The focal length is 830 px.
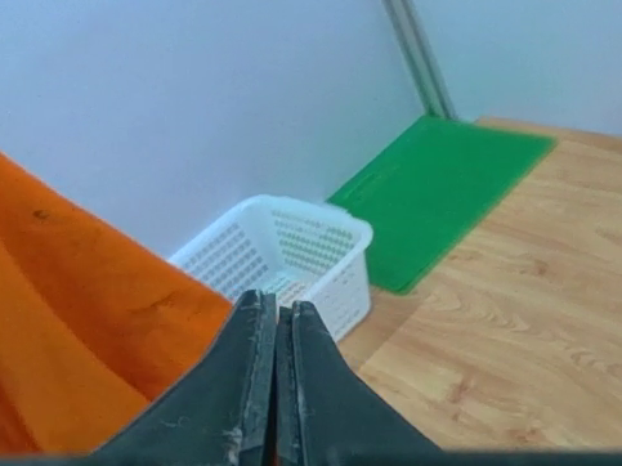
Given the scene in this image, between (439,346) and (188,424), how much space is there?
0.82 metres

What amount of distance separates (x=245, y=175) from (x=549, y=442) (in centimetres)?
53.9

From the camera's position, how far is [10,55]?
885 millimetres

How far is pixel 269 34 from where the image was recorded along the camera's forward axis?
3.542ft

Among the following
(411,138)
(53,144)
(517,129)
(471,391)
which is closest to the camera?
(471,391)

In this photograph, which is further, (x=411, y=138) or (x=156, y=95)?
(x=411, y=138)

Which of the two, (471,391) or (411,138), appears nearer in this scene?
(471,391)

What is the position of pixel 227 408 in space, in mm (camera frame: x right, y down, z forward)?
(-9, 19, 90)

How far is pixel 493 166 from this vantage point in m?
1.11

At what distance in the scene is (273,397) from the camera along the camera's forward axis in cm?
9.6

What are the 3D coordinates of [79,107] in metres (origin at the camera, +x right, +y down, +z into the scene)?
(-0.268, -0.145, 0.947)

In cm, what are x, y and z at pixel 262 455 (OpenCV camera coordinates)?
(-0.5, 2.2, 8.2)

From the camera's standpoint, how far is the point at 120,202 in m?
1.00

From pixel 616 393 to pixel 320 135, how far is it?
0.57 metres

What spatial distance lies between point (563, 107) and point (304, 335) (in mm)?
1045

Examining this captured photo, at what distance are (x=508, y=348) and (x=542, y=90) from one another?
410 millimetres

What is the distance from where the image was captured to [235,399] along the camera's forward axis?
0.09 m

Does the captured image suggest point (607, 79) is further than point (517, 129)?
No

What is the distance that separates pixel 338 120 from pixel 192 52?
0.26 metres

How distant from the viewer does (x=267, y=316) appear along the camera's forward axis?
0.413ft

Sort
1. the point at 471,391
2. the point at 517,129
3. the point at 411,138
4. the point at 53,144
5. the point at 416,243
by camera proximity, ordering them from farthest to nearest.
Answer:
1. the point at 411,138
2. the point at 517,129
3. the point at 416,243
4. the point at 53,144
5. the point at 471,391

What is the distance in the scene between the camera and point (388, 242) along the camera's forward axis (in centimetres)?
106.9

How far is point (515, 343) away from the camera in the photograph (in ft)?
2.78
